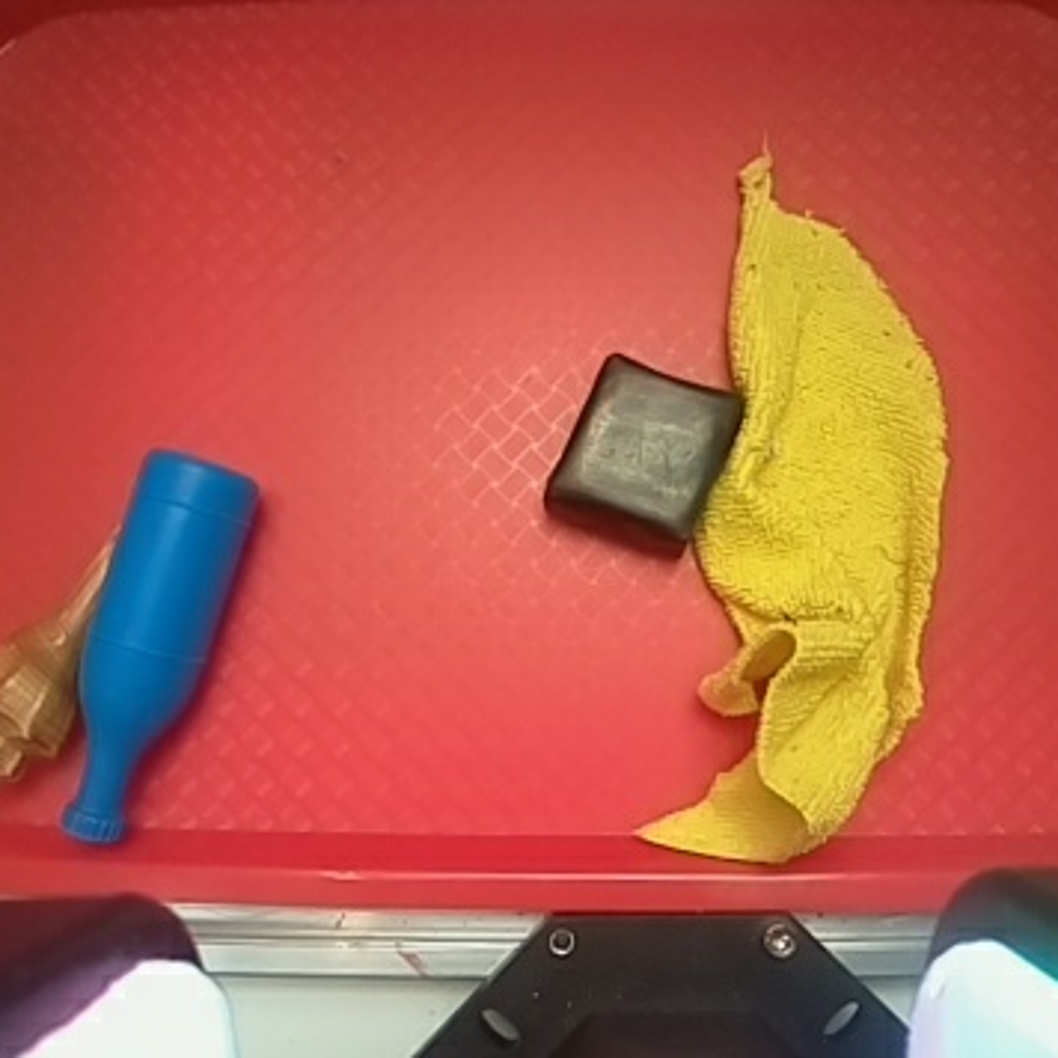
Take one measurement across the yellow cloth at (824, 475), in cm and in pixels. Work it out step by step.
Actual size ≈ 19.2 cm
Opposite edges: (767, 863), (858, 252)
Size in pixels = √((858 - 767)² + (863 - 252)²) = 618 px
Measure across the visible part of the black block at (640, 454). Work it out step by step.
Actual size ≈ 4.4 cm
Opposite edges: (575, 426), (711, 485)
Size in pixels = √((711 - 575)² + (485 - 426)²) = 148 px
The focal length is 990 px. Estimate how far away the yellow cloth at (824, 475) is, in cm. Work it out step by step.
Depth = focal length · actual size / size in pixels = 990 · 19.2 / 618 = 30.8 cm
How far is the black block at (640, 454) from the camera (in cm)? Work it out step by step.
Depth = focal length · actual size / size in pixels = 990 · 4.4 / 148 = 29.4 cm
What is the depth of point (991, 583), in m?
0.301
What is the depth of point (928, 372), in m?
0.302
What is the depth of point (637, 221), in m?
0.312
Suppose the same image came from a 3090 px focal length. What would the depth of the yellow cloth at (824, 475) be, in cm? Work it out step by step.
Depth = focal length · actual size / size in pixels = 3090 · 19.2 / 618 = 96.0 cm
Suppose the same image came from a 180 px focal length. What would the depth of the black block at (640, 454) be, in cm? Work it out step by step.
Depth = focal length · actual size / size in pixels = 180 · 4.4 / 148 = 5.4 cm
